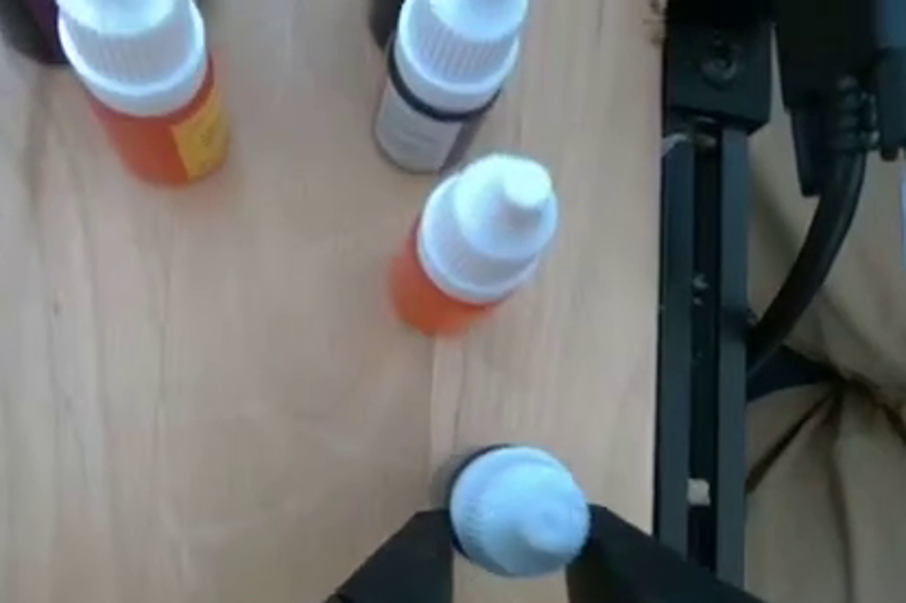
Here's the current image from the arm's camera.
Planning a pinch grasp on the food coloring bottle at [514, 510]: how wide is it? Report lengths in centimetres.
1.9 centimetres
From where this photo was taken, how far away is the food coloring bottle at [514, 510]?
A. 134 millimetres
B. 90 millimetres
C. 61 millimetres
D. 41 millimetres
B
